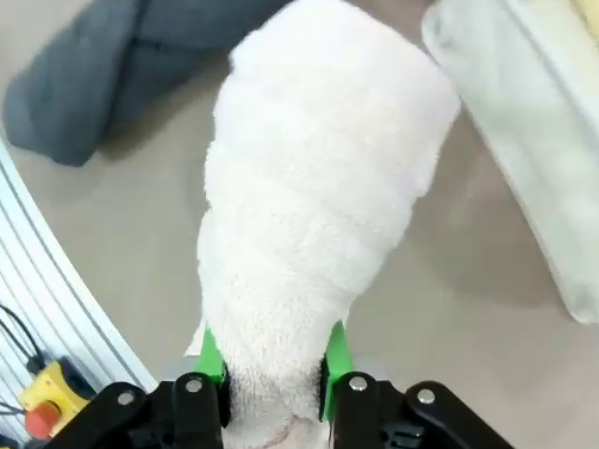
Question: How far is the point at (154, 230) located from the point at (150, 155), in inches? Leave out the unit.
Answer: 2

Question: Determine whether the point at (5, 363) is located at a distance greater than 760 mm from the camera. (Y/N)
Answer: N

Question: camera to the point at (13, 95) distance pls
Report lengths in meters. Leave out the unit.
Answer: 0.23

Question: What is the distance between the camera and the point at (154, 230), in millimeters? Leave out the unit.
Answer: 309

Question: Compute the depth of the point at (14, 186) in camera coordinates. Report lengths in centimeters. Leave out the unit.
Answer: 46

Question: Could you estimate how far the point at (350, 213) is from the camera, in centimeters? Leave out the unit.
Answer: 11

